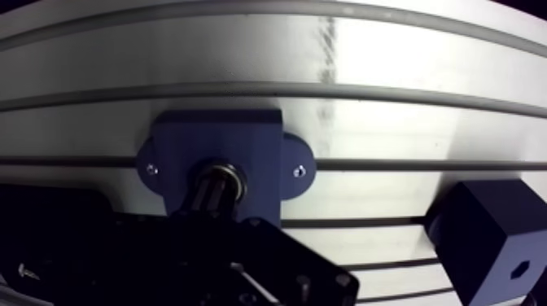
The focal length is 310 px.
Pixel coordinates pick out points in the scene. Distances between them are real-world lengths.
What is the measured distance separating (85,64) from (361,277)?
278 millimetres

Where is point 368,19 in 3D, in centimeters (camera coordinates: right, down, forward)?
(5.8, -8.4, 16.4)

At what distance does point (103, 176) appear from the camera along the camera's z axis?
0.212 metres

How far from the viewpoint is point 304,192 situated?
0.204m

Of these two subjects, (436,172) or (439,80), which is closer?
(439,80)

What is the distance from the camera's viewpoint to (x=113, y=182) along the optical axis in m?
0.215

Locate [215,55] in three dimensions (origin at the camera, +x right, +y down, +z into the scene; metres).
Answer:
(-0.032, -0.062, 0.173)

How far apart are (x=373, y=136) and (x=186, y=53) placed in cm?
12.8

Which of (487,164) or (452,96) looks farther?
(487,164)

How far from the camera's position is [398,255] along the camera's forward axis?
24.6 centimetres

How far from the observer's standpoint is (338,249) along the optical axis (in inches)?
9.50

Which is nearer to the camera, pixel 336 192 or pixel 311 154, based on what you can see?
pixel 311 154

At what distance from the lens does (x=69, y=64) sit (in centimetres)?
17.2

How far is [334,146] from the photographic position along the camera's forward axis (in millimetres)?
199

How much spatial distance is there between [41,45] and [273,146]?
0.178 meters

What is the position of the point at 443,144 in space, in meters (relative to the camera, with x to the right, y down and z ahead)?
(0.123, -0.012, 0.197)

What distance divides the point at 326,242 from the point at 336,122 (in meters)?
0.099

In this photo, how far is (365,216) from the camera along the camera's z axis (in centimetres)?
22.5

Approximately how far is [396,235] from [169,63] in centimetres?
21.2

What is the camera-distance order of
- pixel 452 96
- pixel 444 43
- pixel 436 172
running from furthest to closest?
1. pixel 436 172
2. pixel 452 96
3. pixel 444 43

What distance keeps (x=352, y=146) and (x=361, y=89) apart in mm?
38

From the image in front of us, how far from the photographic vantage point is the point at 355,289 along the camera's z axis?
0.092 meters

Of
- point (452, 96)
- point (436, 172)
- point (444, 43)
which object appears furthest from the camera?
point (436, 172)
